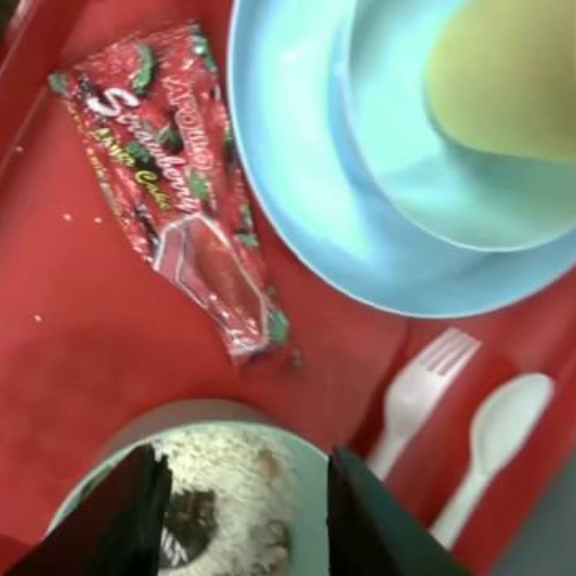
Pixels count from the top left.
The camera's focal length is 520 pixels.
does the gripper's pointing line pass within 31mm of the red wrapper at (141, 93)
A. No
B. Yes

A. No

How far left or right of the fingertips is the red tray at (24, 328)?
A. right 86mm
B. left 86mm

B. left 86mm

Tool tip moves 70mm along its heading. Still short of the red wrapper afterwards?
A. No
B. Yes

B. Yes

Compute the distance along the gripper's forward axis from the finger tips to the red tray.
A. 191mm
B. 102mm
C. 54mm

B. 102mm

